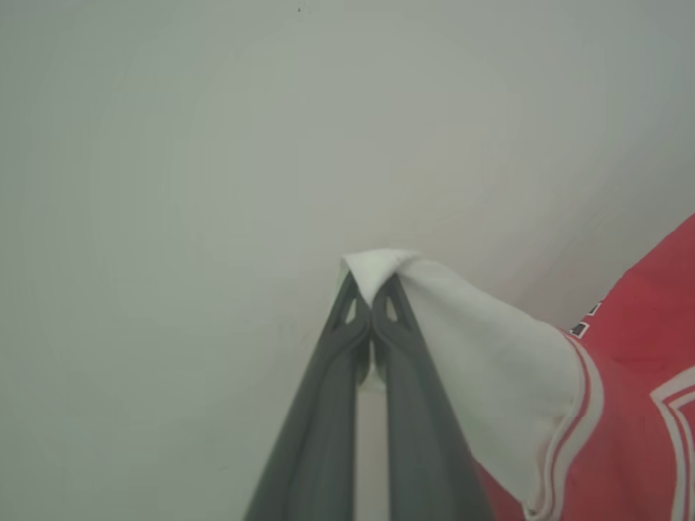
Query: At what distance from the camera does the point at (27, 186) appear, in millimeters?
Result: 278 mm
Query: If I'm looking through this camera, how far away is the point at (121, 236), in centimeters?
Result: 30 cm
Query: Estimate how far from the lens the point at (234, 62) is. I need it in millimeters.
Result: 271 mm
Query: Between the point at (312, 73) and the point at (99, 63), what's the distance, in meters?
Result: 0.15 m
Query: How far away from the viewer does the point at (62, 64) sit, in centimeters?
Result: 26 cm
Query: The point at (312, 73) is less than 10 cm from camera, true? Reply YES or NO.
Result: NO
